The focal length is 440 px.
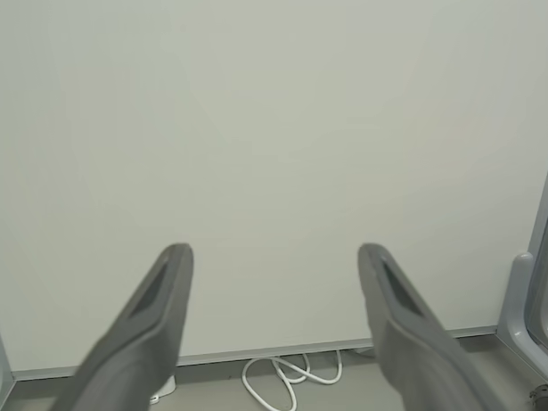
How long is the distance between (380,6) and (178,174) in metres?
0.380

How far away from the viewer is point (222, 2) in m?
0.595

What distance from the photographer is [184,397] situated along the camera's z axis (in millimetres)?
790

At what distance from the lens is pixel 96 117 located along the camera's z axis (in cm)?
62.3

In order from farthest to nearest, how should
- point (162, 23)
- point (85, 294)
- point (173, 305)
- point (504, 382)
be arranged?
1. point (504, 382)
2. point (85, 294)
3. point (162, 23)
4. point (173, 305)

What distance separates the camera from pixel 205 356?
78.4 centimetres

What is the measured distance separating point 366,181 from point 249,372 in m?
0.445

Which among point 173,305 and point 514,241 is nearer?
point 173,305

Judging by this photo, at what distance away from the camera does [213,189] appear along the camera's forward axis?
2.232 ft

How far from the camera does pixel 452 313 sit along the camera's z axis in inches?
32.56

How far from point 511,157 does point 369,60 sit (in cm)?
30.8

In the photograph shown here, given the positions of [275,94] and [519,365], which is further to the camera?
[519,365]

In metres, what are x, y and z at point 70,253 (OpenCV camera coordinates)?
(-0.317, 0.076, 0.686)

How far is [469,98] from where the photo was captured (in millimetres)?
683

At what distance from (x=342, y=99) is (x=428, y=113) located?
143 millimetres

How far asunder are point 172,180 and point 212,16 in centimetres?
23.9

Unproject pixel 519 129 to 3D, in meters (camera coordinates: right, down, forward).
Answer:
(0.412, -0.127, 0.713)

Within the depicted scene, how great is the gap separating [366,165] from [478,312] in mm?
402

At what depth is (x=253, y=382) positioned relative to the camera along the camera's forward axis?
2.695ft

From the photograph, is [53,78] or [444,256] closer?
[53,78]

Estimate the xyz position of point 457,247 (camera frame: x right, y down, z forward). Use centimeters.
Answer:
(33.6, 7.6, 77.6)

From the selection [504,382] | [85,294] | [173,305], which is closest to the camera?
[173,305]

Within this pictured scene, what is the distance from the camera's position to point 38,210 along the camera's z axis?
2.155 feet
